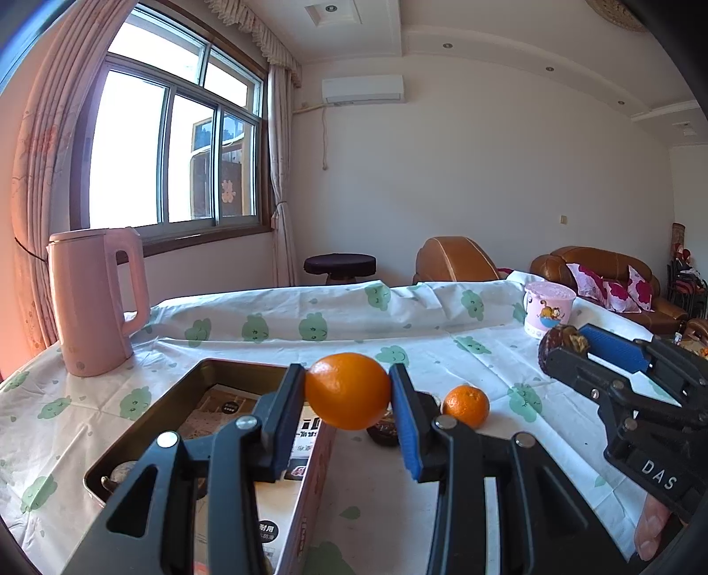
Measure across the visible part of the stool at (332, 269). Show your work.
Real span ~ 57.0 cm
Edge pixels: (304, 269), (375, 269)
Span in the image = 375 - 304 = 71 px
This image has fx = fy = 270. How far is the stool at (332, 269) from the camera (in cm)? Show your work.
Distance from the camera = focal length * real span / span in the image = 270 * 57.0 / 71 = 216.8 cm
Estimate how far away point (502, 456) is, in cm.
6.2
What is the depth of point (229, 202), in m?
1.879
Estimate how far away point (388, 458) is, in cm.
19.3
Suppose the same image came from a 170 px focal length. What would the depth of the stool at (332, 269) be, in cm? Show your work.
Distance from the camera = focal length * real span / span in the image = 170 * 57.0 / 71 = 136.5 cm
